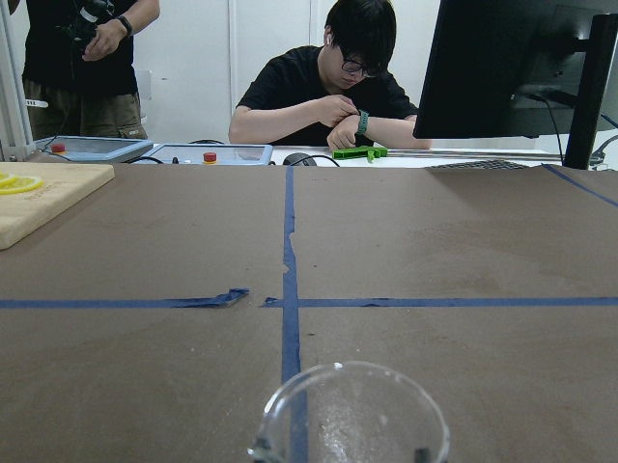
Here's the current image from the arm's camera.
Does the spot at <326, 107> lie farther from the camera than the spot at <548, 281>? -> Yes.
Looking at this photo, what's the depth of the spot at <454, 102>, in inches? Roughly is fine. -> 28
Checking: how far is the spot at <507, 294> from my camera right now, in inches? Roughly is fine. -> 13
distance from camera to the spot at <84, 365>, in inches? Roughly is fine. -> 10
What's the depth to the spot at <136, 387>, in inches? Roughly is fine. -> 9
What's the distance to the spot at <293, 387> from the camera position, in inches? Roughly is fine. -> 9
